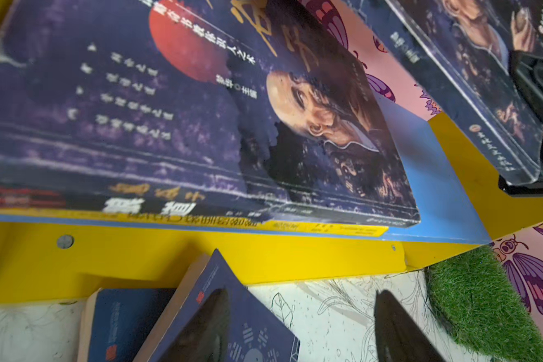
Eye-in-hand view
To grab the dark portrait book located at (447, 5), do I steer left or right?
Right

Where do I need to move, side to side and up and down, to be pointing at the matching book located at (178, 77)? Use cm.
4.8 cm to the left, then 6.3 cm up

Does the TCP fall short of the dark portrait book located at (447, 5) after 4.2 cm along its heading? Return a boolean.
True

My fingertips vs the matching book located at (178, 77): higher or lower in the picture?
Lower

